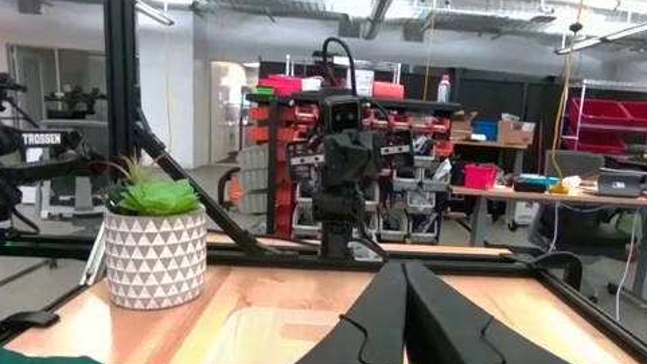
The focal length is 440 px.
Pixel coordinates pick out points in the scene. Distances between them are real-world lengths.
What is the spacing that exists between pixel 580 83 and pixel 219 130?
14.410 ft

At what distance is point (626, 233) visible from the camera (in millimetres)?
2970

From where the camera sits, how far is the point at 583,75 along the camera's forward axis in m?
5.159

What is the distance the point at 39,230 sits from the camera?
858 millimetres

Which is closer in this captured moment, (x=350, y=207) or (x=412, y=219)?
(x=350, y=207)

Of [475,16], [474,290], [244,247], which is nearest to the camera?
[474,290]

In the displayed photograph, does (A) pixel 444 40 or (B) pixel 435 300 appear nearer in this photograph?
(B) pixel 435 300

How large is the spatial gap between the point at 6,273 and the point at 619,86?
6.124 metres

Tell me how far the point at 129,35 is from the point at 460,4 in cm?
510.3

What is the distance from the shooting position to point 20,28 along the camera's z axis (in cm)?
534.5

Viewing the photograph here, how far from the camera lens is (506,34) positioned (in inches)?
205.13

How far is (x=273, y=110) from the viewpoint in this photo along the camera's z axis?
8.968ft

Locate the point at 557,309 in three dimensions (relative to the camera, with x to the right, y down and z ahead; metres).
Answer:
(0.363, 0.198, 0.637)

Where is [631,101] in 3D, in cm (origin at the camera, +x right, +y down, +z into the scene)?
(365.0, -96.2, 490.9)

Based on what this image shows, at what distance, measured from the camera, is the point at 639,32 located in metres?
4.948

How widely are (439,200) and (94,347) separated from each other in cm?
217.5

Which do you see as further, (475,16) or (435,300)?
(475,16)

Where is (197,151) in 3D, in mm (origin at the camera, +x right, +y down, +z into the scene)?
(-1577, -381, 5658)

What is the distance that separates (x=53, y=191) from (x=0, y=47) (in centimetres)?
307.9

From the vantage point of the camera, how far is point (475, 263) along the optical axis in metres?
0.801

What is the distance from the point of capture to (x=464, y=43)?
17.189 ft

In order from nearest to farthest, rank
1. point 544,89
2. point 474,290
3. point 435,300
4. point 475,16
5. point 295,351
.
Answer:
1. point 435,300
2. point 295,351
3. point 474,290
4. point 544,89
5. point 475,16

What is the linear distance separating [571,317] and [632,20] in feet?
18.882
